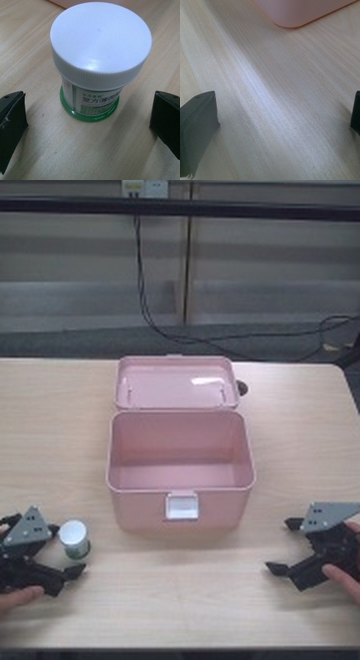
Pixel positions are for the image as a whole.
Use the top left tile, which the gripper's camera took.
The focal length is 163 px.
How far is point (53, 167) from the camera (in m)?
0.09
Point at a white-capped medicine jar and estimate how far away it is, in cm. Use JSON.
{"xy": [97, 59], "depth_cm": 5.8}
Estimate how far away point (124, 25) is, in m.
0.07
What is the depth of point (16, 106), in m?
0.08
